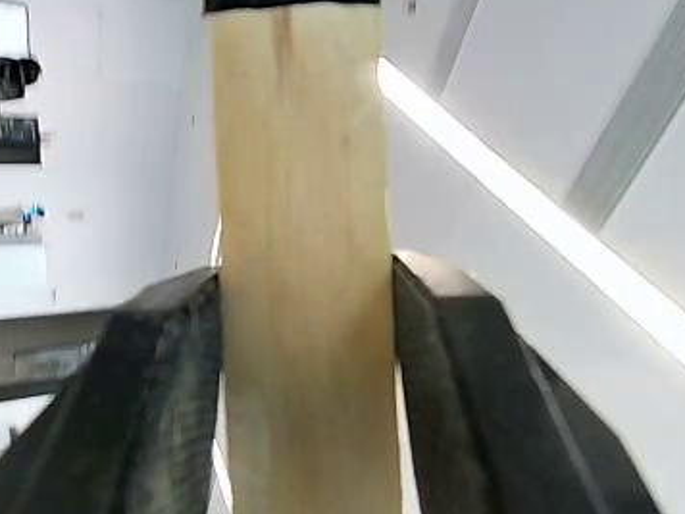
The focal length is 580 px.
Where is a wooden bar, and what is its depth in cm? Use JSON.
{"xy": [291, 2], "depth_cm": 8.9}
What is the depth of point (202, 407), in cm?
8.3
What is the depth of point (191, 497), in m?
0.077
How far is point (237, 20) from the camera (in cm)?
8.9
